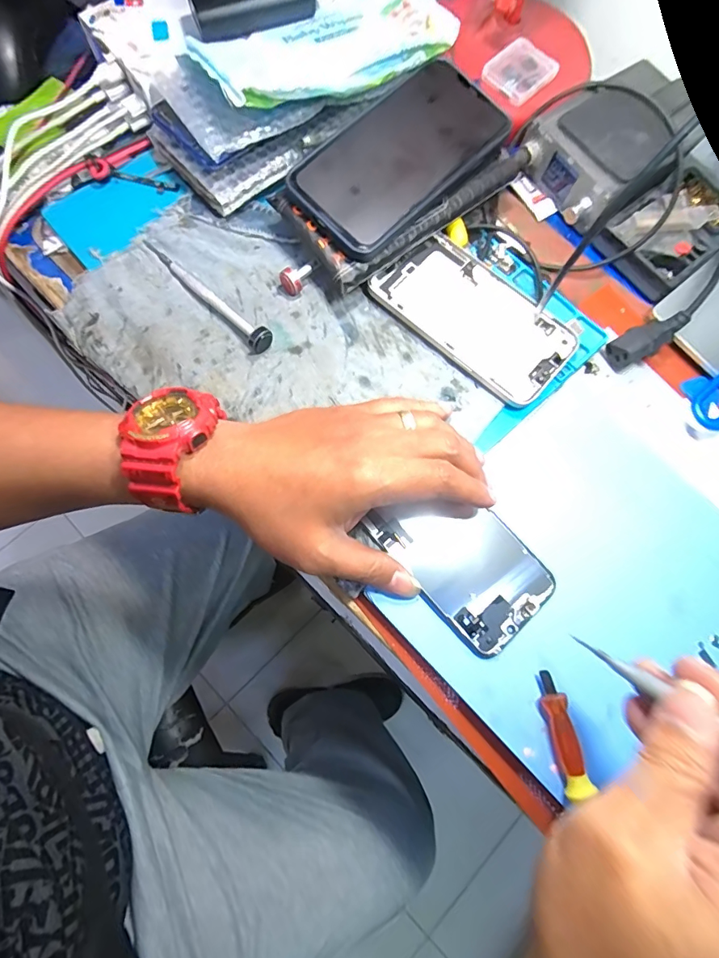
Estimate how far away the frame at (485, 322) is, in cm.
32.0
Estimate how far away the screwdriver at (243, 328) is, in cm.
31.5
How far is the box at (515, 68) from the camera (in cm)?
36.5
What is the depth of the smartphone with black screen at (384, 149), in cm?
31.5
